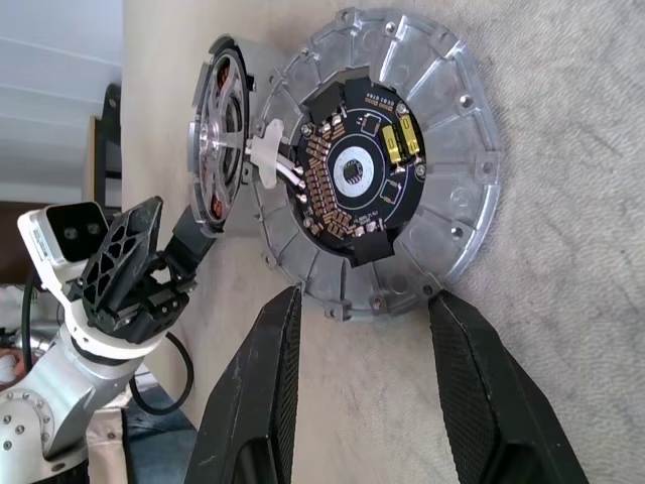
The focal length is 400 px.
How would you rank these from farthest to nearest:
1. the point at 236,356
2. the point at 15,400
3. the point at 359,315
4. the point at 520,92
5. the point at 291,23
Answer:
the point at 15,400
the point at 291,23
the point at 359,315
the point at 520,92
the point at 236,356

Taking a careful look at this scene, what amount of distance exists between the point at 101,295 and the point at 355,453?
0.16m

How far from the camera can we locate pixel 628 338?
82 millimetres

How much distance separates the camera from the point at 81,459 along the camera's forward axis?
0.30 metres

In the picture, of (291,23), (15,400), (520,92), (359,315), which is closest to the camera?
(520,92)

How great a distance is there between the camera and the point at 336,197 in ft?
0.44

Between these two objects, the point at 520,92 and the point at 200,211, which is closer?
the point at 520,92

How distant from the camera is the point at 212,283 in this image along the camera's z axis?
1.005 ft

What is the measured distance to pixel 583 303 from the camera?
0.291 feet

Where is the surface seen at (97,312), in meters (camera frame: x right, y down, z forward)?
(-0.127, 0.041, 0.226)

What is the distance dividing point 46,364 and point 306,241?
0.24 m

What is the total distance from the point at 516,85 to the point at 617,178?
0.110ft

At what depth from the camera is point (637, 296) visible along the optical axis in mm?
81

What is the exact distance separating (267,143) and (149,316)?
15.2 cm

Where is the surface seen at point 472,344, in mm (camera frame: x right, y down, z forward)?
(29, 20, 75)

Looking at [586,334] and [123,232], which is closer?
[586,334]

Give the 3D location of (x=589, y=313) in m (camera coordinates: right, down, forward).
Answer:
(0.061, 0.016, 0.088)

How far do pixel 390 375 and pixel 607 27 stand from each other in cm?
11.5

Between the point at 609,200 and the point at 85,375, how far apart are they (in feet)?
0.99

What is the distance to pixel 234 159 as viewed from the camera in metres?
0.18

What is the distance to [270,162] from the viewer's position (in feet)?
0.48

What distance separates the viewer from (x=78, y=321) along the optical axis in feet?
0.76

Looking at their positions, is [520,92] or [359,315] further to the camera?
[359,315]
